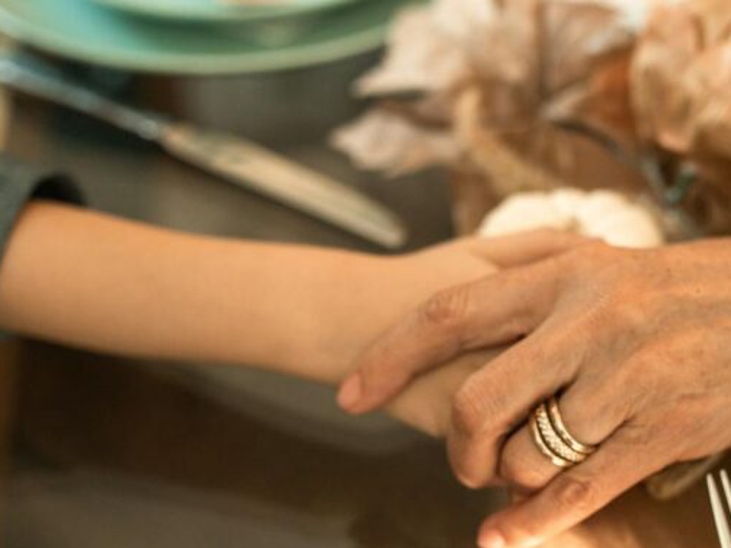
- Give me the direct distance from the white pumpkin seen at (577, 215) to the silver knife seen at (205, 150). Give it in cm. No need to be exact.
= 17
